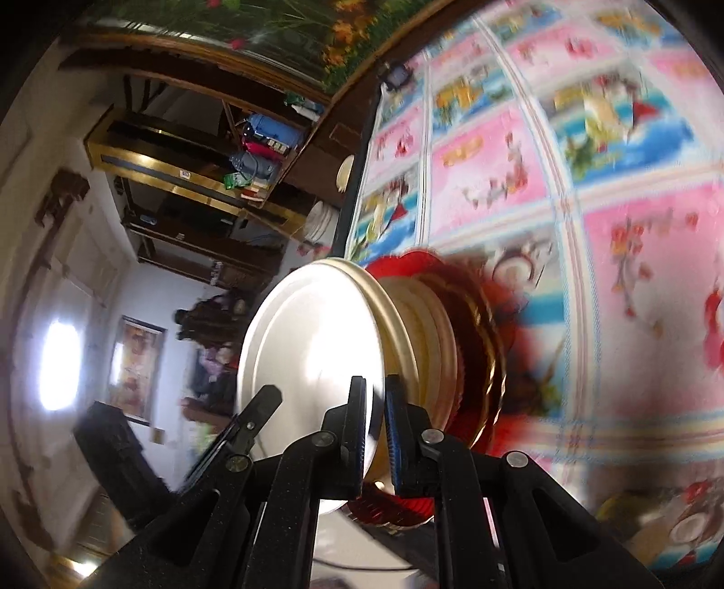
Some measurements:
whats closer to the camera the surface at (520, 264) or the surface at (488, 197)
surface at (520, 264)
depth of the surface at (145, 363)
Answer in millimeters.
3557
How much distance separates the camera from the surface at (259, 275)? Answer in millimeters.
3802
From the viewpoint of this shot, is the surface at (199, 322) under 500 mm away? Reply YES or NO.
NO
